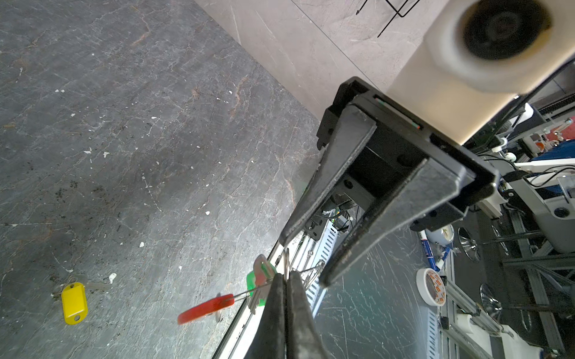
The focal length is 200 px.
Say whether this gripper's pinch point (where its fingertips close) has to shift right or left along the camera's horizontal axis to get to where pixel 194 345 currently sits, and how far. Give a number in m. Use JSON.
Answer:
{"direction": "left", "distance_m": 0.143}

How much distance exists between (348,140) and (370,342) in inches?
20.70

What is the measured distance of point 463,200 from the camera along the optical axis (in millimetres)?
115

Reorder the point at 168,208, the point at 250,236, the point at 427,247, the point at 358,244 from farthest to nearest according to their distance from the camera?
the point at 427,247
the point at 250,236
the point at 168,208
the point at 358,244

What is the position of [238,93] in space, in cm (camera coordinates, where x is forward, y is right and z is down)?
(57.8, -14.0, -20.7)

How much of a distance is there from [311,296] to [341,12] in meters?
0.665

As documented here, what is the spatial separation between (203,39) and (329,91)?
1.383 ft

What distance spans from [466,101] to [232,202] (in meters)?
0.409

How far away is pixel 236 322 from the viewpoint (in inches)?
13.93

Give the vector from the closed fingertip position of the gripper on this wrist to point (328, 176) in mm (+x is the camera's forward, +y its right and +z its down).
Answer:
(5, 21, -48)

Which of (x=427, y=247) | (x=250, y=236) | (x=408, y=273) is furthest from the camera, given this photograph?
(x=427, y=247)

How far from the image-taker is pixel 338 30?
0.569 meters

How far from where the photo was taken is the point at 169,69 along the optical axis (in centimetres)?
50.0

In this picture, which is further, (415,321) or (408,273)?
(408,273)

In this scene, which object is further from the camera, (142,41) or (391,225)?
(142,41)

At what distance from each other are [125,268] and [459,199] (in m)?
0.422

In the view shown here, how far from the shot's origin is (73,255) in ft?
0.958

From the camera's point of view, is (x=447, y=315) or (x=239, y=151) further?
(x=447, y=315)

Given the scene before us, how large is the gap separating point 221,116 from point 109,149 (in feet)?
0.770

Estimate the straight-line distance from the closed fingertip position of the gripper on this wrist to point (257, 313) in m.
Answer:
0.345

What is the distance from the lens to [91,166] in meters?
0.346

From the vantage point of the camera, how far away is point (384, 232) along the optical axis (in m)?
0.091

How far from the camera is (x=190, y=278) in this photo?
345 millimetres

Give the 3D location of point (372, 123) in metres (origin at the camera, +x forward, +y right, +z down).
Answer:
(0.108, 0.046, -0.023)

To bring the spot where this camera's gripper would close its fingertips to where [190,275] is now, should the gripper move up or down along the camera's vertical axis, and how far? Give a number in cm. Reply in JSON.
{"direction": "down", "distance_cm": 12.0}

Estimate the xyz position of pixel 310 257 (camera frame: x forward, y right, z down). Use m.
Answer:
(0.465, 0.054, 0.189)

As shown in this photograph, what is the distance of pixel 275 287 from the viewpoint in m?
0.085
